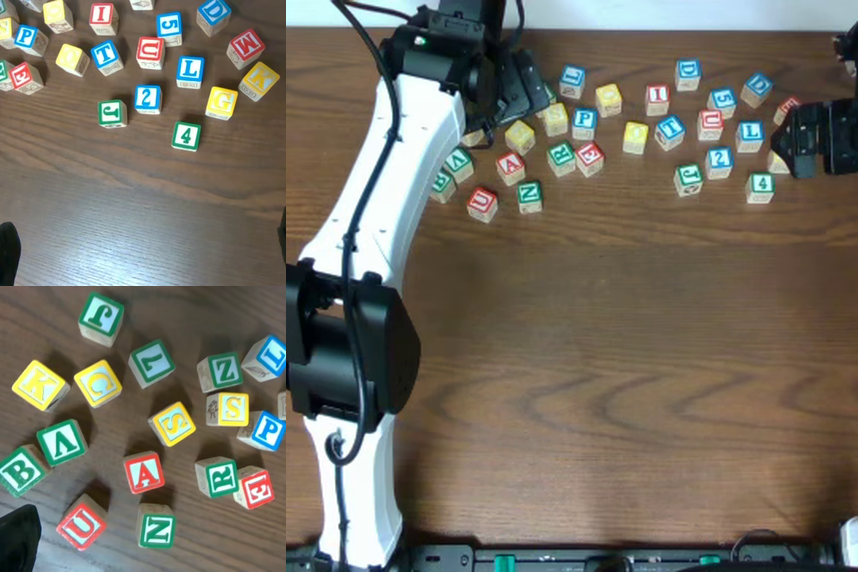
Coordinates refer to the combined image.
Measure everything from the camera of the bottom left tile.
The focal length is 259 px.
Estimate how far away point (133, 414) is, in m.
0.25
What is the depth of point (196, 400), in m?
0.26
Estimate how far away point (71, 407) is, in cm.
23.6
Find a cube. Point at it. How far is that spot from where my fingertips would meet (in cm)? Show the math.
Where the fingertips would meet: at (159, 520), depth ≈ 9.5 cm
Cube: at (145, 472), depth ≈ 22.0 cm
Forward = object depth - fingertip depth = 22.0 - 9.5 = 12.5 cm
Right of the fingertips ≈ -1.4 cm
Down from the fingertips ≈ 0.3 cm
Straight-line distance = √(forward² + right² + down²) = √(12.5² + (-1.4)² + 0.3²) = 12.6 cm
